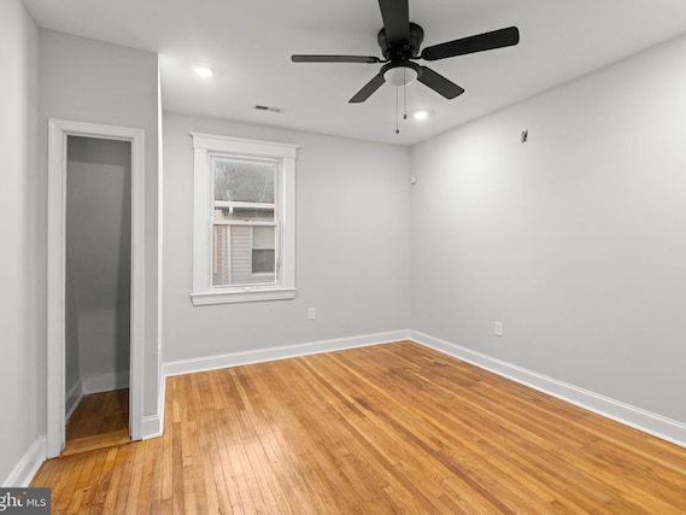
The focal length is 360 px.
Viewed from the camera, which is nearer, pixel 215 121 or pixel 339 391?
pixel 339 391

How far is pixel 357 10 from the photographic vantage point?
6.95 feet

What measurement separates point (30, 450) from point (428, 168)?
4456 mm

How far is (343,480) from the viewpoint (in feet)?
6.58

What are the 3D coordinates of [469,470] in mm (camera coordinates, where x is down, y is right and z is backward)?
(1245, 741, -2075)

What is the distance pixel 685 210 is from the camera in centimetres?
233

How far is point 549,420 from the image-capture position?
105 inches

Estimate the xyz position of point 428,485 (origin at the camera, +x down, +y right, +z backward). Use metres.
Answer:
(1.25, 0.47, -1.95)

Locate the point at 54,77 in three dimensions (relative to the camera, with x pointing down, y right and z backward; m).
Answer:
(-1.14, -1.82, -2.33)

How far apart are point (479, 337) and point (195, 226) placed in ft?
10.8

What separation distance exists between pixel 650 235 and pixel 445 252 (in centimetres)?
209

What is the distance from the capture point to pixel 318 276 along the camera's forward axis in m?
4.46

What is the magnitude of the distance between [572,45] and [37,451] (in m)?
4.30

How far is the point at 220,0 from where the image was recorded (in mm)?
2072

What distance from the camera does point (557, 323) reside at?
3113mm

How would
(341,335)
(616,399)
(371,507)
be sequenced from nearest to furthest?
(371,507) → (616,399) → (341,335)

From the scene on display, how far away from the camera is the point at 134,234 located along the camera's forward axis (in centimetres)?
247

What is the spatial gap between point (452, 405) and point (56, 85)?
3.61m

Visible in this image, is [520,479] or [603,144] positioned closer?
[520,479]

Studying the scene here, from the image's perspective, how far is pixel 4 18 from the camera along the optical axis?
1.82 meters

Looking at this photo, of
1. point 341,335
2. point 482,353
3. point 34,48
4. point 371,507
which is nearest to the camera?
point 371,507

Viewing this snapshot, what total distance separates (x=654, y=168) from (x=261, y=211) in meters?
3.65
